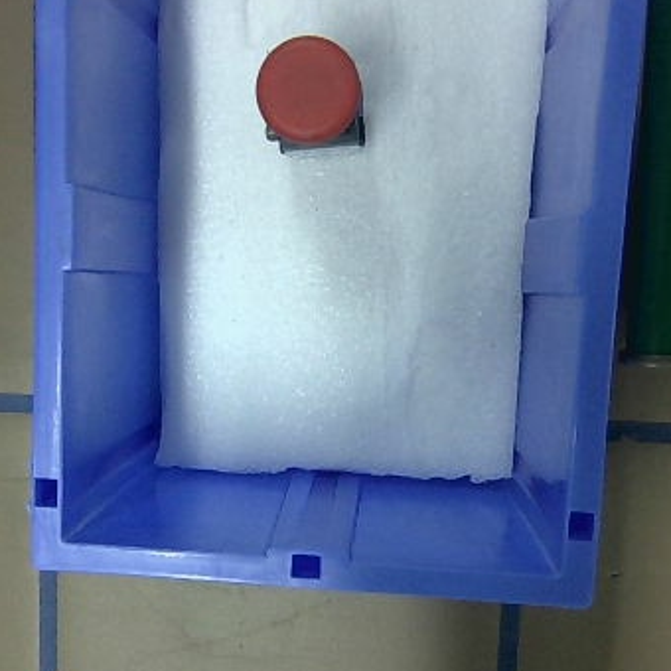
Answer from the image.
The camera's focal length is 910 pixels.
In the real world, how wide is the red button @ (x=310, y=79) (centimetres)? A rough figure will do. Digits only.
4
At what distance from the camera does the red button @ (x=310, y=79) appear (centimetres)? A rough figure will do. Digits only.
33
